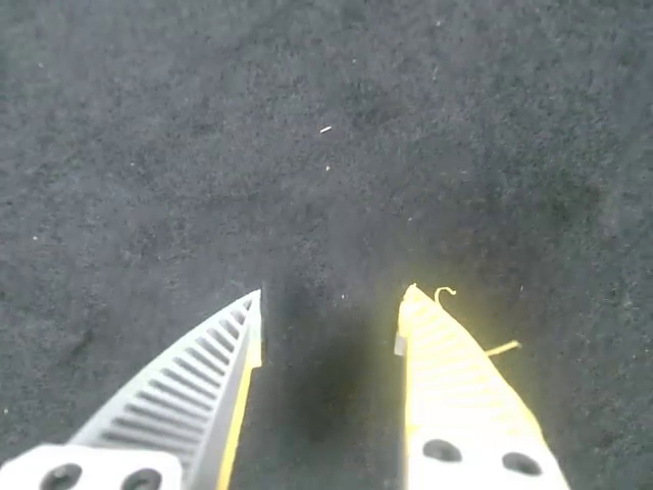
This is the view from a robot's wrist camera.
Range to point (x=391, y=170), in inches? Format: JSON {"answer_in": 5.4}
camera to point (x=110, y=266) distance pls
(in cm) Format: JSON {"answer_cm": 13.8}
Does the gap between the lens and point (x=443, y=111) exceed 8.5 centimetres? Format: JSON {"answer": true}
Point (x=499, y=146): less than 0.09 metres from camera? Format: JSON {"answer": false}
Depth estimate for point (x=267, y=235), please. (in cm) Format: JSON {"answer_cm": 13.8}
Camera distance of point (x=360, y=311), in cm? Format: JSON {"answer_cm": 14.5}
